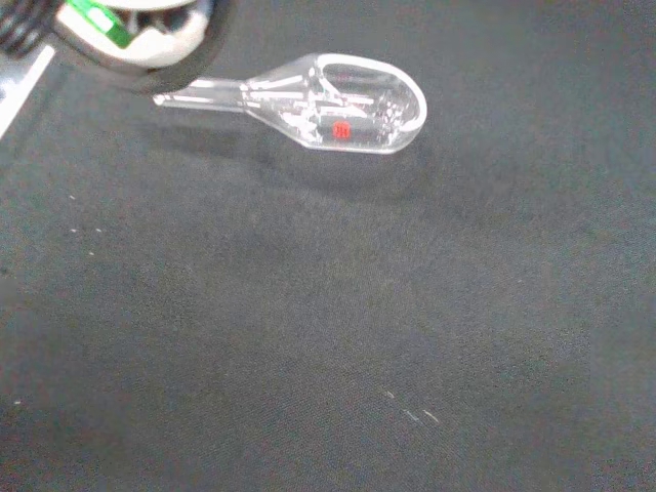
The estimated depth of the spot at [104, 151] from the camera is 25.0 centimeters.
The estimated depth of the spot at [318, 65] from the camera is 26.5 centimeters.
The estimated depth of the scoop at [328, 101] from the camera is 26.0 centimeters.
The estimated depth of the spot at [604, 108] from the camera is 28.9 centimeters.
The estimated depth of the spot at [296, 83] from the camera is 26.2 centimeters.
